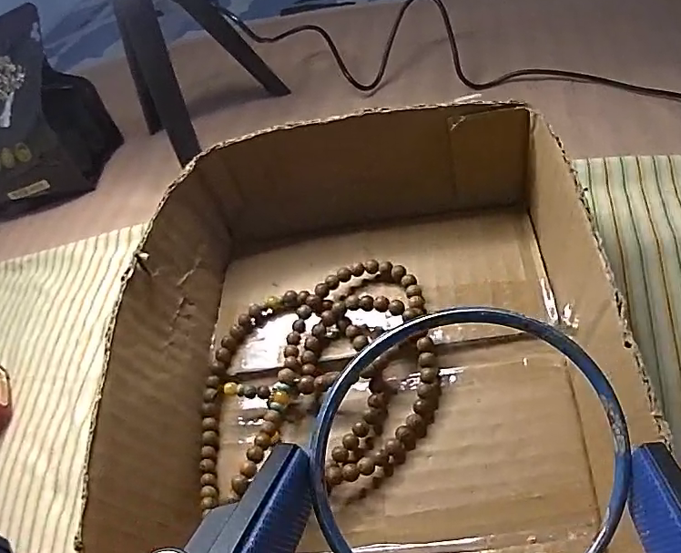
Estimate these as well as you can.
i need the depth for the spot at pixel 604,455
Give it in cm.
The camera is 17.3cm from the spot at pixel 604,455.

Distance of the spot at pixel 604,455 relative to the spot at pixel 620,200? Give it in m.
About 0.137m, straight-line.

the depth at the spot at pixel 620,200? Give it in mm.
I'd say 252mm.

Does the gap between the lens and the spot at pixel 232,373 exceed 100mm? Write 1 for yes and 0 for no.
1

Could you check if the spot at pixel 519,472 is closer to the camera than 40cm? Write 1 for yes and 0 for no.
1

